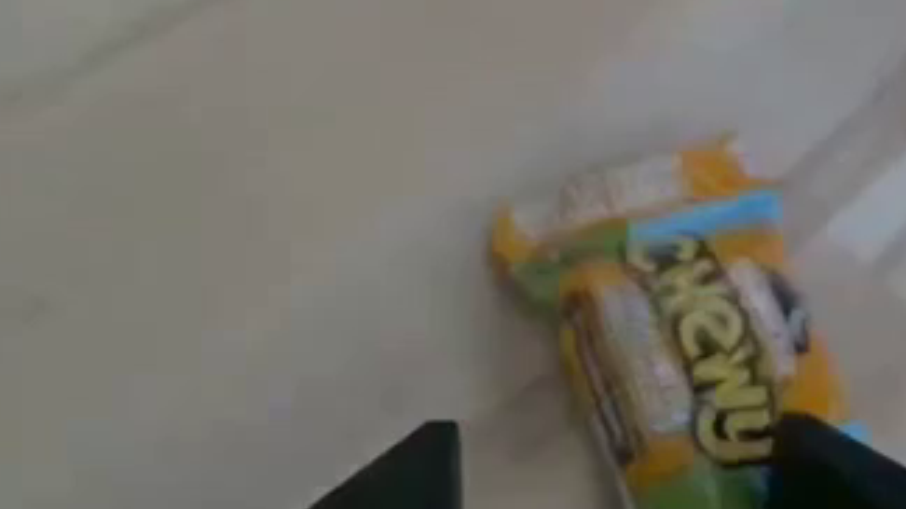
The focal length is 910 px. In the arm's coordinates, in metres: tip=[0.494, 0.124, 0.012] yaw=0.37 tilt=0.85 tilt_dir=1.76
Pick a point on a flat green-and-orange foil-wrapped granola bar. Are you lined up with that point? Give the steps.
Flat green-and-orange foil-wrapped granola bar: pixel (683, 423)
Going straight down, the gripper lands at: (610, 463)
Offset right in the picture ≈ 0.008 m
Offset up in the picture ≈ 0.003 m
Picture right, in the arm's axes = (cos(yaw), sin(yaw)) = (cos(0.37), sin(0.37)) = (0.932, 0.362)
Picture up, in the arm's axes = (-sin(yaw), cos(yaw)) = (-0.362, 0.932)
Move = offset right × picture right + offset up × picture up = 0.008 × (0.932, 0.362) + 0.003 × (-0.362, 0.932) = (0.006, 0.006) m
Goal = tip + move = (0.494, 0.124) + (0.006, 0.006) = (0.500, 0.130) m
Distance to move = √(0.006² + 0.006²) = 0.008 m
Lined up (within 0.02 m)? 0.008 < 0.02, so yes
